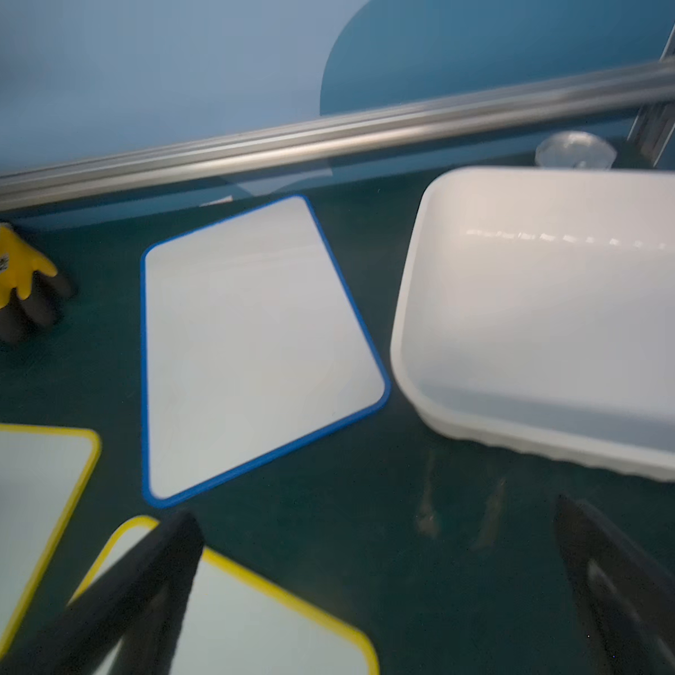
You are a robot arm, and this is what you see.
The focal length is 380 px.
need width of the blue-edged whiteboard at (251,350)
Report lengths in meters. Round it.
roughly 0.22 meters
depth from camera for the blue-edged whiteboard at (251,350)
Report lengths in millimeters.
roughly 376 millimeters
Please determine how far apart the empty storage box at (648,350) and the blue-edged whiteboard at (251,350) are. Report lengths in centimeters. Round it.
roughly 36 centimeters
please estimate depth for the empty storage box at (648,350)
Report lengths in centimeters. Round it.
roughly 32 centimeters
